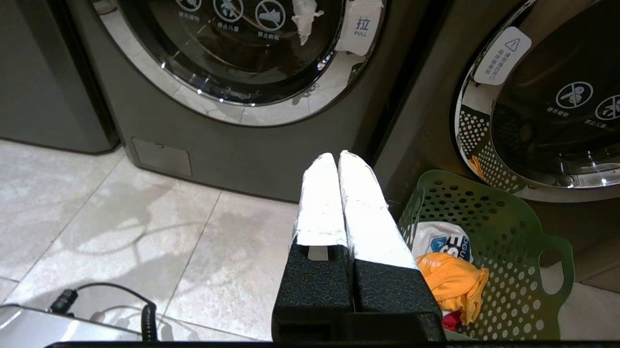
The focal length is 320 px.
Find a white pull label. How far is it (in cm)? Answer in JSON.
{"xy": [511, 45], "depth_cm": 51.5}
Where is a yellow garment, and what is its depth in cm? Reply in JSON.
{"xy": [455, 279], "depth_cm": 73.8}
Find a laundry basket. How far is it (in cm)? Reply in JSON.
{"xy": [453, 199], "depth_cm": 79.3}
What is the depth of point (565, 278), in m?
0.590
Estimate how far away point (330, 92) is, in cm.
66.7
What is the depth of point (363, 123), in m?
0.731
